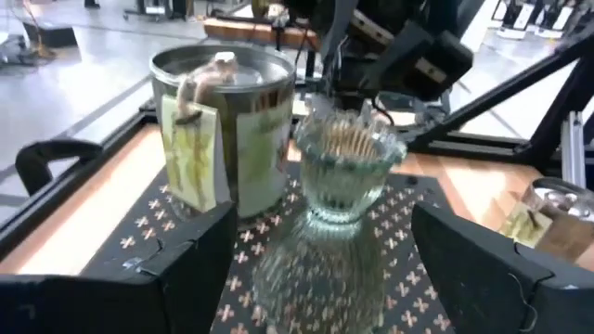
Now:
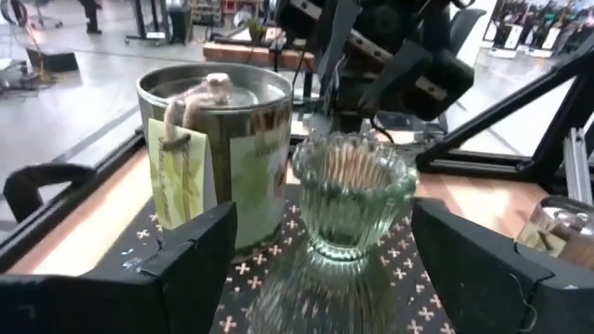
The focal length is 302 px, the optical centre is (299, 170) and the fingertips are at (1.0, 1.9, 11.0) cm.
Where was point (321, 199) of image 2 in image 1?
[319, 169]
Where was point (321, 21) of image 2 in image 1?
[324, 2]
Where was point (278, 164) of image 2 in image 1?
[281, 140]
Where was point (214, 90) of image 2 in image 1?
[222, 69]
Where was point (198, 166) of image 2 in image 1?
[208, 139]
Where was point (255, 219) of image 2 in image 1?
[259, 191]
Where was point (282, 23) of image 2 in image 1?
[286, 2]
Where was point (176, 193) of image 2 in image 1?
[188, 164]
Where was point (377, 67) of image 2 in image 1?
[378, 48]
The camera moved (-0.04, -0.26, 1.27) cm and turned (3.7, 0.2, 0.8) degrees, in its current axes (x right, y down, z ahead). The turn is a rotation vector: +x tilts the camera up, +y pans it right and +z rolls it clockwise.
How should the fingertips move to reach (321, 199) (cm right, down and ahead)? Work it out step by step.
In image 1: (319, 169)
Lens distortion: small
With the camera's turn undone = (319, 169) rotated by (-3.7, -0.2, -0.8) degrees = (318, 188)
Disparity in y = 188 - 199 = -11 px
Pixels from centre = 188 - 170 = 18 px
Depth = (focal length * move down - pixels from centre * move ahead) / disparity = (302 * (-0.26) - 18 * 1.27) / (-11) = (-78.52 - 22.86) / (-11) = -101.38 / (-11) = 9.2 cm
Right of the camera = (x - centre x) * depth / focal length = (321 - 299) * 9.2 / 302 = 0.7 cm
Down from the camera = (y - centre y) * depth / focal length = (199 - 170) * 9.2 / 302 = 0.9 cm
From the fingertips = (right, down, depth) - fingertips = (0.7, 0.9, 9.2) - (1.0, 1.9, 11.0) = (-0.3, -1.0, -1.8) cm
Would the fingertips close on that exact spot? maybe
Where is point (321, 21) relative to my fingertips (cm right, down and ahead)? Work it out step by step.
In image 1: (324, 2)
Lens distortion: small
With the camera's turn undone = (324, 2) rotated by (-3.7, -0.2, -0.8) degrees = (320, 26)
Disparity in y = 26 - 21 = 5 px, too small to triangulate
Estimated depth ~ 27.2 cm
Right of the camera = (x - centre x) * depth / focal length = (321 - 299) * 27.2 / 302 = 2.0 cm
Down from the camera = (y - centre y) * depth / focal length = (21 - 170) * 27.2 / 302 = -13.4 cm
From the fingertips = (right, down, depth) - fingertips = (2.0, -13.4, 27.2) - (1.0, 1.9, 11.0) = (1.0, -15.3, 16.2) cm
Would the fingertips close on that exact spot? no
